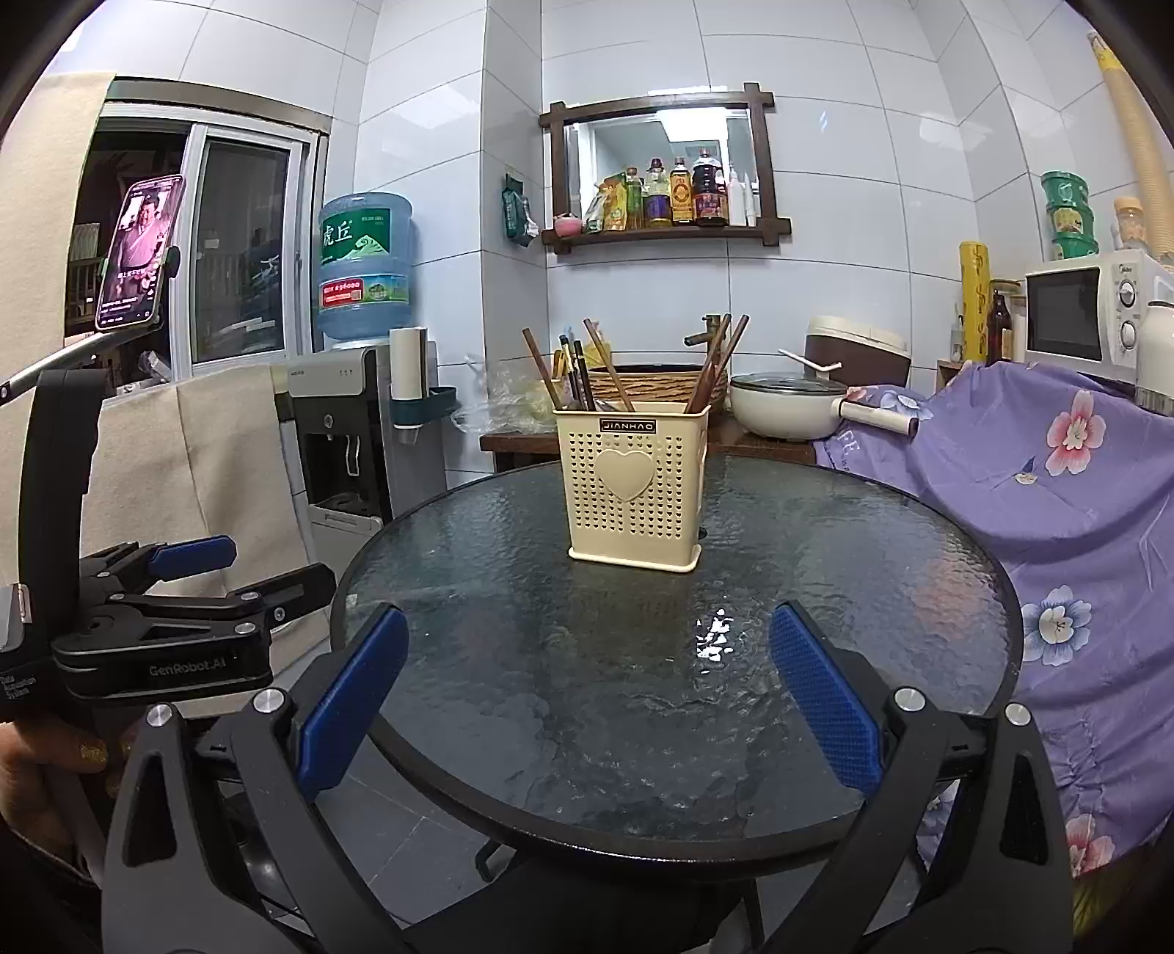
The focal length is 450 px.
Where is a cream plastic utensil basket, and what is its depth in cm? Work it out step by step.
Position in the image: (633, 472)
Endpoints: (564, 481), (701, 488)
Apparent size = √((701 − 564)² + (488 − 481)²) = 137 px
True size ≈ 13.4 cm
Distance = focal length × true size ÷ apparent size = 450 × 13.4 ÷ 137 = 44.0 cm
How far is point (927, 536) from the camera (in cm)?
44.3
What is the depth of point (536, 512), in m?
0.616
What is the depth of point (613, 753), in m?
0.228
